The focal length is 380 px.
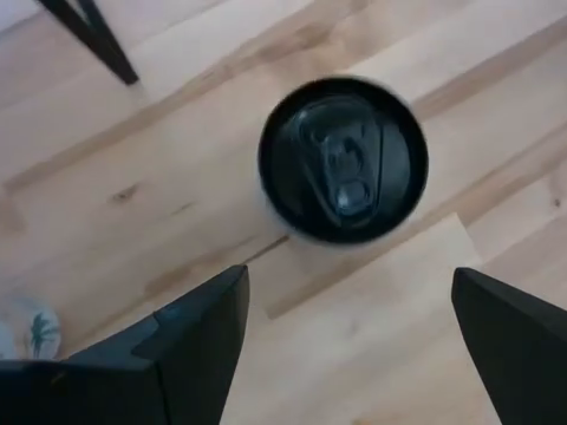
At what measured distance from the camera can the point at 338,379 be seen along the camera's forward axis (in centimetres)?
26.6

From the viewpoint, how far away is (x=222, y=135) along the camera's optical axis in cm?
28.0

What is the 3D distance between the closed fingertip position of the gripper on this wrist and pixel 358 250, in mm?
169

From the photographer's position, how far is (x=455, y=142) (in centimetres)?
28.0

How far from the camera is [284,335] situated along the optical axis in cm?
26.9

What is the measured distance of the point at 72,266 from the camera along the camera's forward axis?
27.4 cm

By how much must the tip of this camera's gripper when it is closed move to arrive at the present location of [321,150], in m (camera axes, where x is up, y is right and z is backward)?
(0.040, -0.008, -0.012)

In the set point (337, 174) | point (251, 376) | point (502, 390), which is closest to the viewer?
point (502, 390)

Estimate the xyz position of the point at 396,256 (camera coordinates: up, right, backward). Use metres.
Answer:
(-0.032, 0.082, -0.272)

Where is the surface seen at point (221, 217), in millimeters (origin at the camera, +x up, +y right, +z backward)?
(-4, -43, -276)

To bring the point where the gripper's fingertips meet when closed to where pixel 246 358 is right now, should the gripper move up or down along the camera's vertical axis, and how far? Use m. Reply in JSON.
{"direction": "down", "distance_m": 0.081}

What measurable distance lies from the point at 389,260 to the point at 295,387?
0.111 m

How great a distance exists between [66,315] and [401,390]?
0.238 metres

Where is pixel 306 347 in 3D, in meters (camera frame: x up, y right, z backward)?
(-0.095, 0.017, -0.268)

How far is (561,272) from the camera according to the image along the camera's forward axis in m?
0.272

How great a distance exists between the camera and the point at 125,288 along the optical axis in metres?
0.272

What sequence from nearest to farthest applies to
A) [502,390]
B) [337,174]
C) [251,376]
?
[502,390], [337,174], [251,376]

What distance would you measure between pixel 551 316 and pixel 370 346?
0.696 ft

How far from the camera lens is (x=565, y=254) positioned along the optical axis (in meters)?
0.273

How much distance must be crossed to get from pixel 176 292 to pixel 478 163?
0.241 m

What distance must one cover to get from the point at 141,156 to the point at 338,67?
0.515 feet

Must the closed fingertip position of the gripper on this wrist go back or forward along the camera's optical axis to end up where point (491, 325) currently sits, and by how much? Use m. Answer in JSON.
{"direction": "back", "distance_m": 0.025}

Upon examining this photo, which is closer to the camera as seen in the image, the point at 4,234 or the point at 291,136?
the point at 291,136

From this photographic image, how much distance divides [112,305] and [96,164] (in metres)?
0.098

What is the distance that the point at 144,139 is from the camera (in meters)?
0.280

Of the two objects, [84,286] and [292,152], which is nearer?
[292,152]
